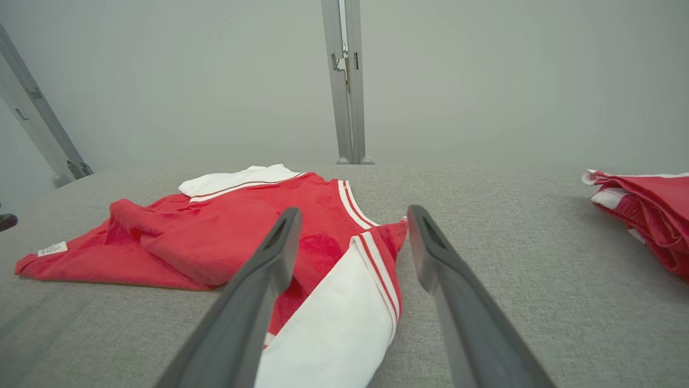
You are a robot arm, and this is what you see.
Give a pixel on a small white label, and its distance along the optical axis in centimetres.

column 52, row 249, 29.4 cm

